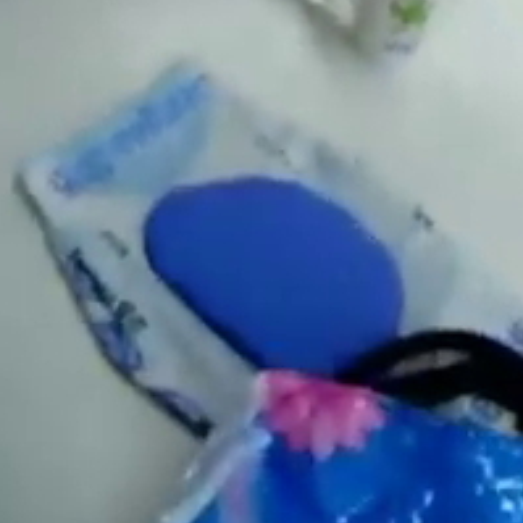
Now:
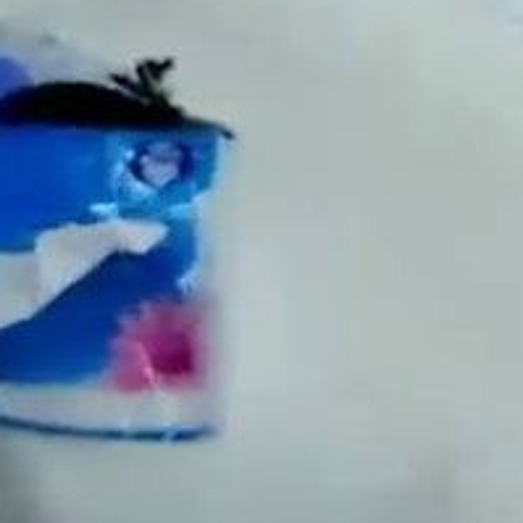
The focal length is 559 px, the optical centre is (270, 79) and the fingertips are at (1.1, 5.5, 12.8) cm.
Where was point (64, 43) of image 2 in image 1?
[441, 232]
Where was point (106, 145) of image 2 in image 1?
out of view
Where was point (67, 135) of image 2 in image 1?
[495, 448]
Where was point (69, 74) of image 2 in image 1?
[463, 309]
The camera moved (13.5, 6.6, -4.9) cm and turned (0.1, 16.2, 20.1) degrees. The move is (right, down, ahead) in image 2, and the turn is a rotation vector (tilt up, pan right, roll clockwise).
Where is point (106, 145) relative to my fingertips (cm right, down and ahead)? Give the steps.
In image 1: out of view, so can't triangulate
Estimated depth ≈ 19.0 cm
Right of the camera ≈ -5.8 cm
Down from the camera ≈ 2.3 cm
From the fingertips = (right, down, depth) - fingertips = (-5.8, 2.3, 19.0) - (1.1, 5.5, 12.8) = (-6.9, -3.2, 6.2) cm
Between the fingers? no
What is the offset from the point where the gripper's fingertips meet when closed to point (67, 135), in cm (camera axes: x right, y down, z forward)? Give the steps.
In image 1: (495, 448)
Lens distortion: too large to triangulate
Estimated depth ≈ 19.4 cm
Right of the camera ≈ -7.4 cm
Down from the camera ≈ 2.0 cm
From the fingertips = (right, down, depth) - fingertips = (-7.4, 2.0, 19.4) - (1.1, 5.5, 12.8) = (-8.5, -3.5, 6.6) cm
Between the fingers? no
